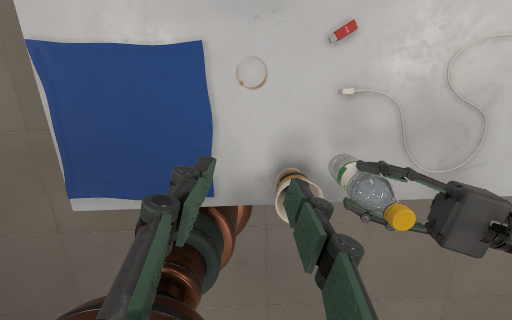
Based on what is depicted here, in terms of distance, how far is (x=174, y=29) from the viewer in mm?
455

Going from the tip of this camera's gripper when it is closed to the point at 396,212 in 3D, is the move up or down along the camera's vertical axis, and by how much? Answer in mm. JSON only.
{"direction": "down", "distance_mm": 42}

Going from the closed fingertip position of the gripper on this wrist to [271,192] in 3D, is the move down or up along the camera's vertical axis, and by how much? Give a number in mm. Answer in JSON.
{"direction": "down", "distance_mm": 51}

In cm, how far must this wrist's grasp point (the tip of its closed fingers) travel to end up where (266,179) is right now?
38.3

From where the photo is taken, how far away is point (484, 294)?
1.650m

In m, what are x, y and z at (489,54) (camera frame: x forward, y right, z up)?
(0.481, 0.459, 0.207)

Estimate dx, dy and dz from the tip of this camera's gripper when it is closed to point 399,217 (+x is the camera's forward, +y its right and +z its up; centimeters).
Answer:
(13.7, 18.3, -4.8)

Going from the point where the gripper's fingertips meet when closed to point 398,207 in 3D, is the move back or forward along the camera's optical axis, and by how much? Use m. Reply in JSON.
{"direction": "forward", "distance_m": 0.142}

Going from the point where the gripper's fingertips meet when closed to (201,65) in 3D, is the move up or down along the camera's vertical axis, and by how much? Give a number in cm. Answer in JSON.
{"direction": "up", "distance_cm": 20.5}

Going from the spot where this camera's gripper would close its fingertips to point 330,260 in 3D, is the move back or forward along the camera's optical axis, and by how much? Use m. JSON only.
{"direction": "back", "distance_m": 0.055}

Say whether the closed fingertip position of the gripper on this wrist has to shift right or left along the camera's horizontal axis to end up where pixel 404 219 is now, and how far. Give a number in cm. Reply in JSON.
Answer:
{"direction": "right", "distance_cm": 18.9}

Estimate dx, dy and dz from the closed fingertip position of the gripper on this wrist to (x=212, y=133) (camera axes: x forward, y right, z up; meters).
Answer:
(0.341, -0.087, 0.078)

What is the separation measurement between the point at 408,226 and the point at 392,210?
27 millimetres

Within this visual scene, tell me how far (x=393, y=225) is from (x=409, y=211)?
0.085 ft

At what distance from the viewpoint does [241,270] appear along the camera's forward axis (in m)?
1.543

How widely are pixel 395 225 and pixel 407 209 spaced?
25 mm

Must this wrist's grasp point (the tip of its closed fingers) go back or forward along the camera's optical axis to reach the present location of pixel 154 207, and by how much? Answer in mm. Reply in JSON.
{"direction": "back", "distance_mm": 68}

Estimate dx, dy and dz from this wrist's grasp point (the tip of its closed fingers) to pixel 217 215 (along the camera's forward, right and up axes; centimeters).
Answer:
(72.4, -13.7, -17.9)

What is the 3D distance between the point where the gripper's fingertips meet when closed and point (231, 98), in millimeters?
361

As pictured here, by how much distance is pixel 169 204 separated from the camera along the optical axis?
0.345 feet
